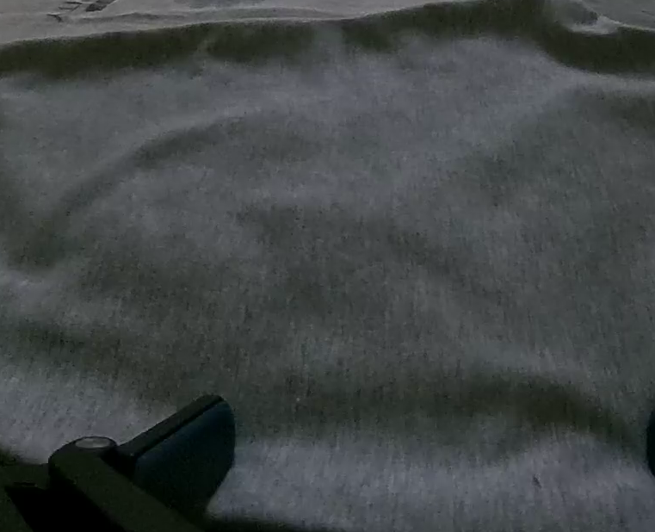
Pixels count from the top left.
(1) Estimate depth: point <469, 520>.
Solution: It's about 12.7cm away.
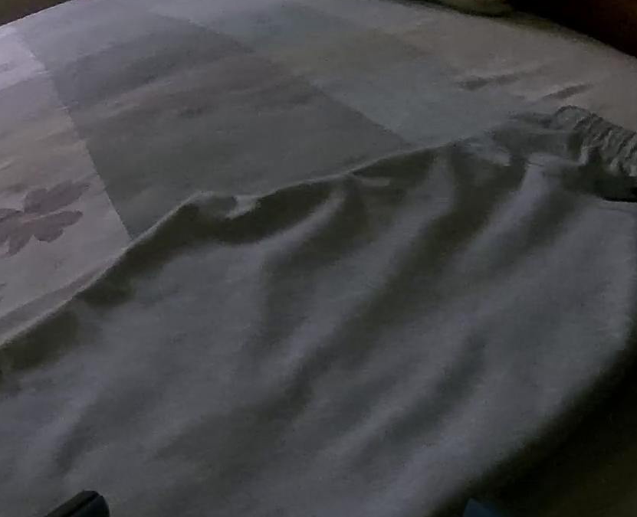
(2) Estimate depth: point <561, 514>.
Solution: It's about 21.3cm away.
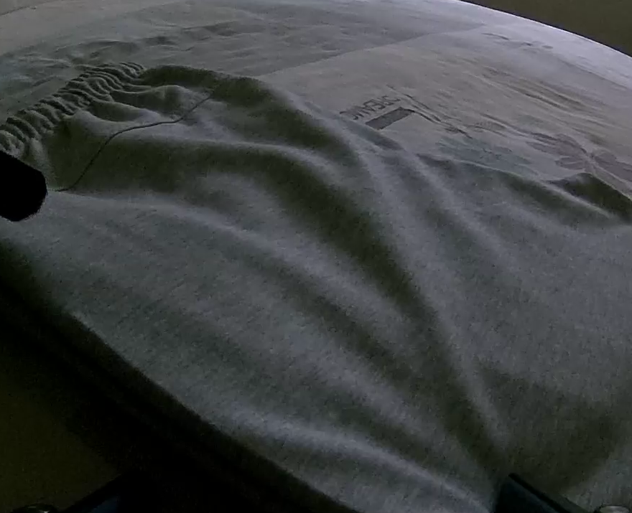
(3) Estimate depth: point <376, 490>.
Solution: It's about 11.8cm away.
